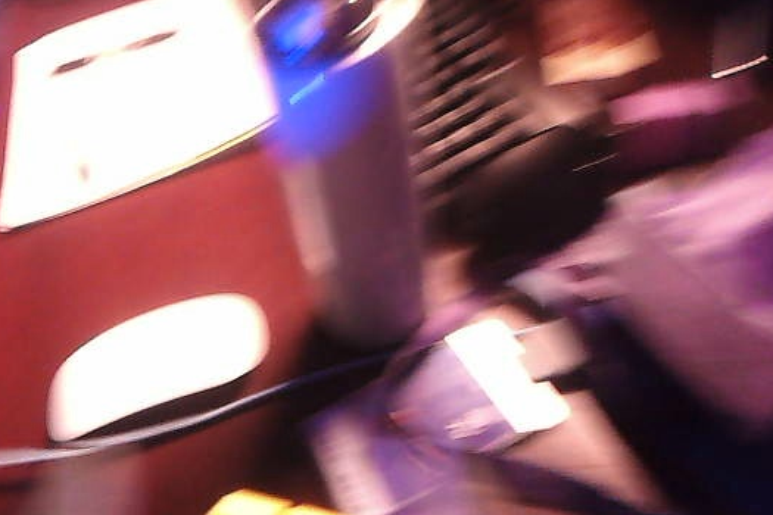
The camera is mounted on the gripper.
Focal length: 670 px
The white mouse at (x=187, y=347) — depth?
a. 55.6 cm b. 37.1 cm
b. 37.1 cm
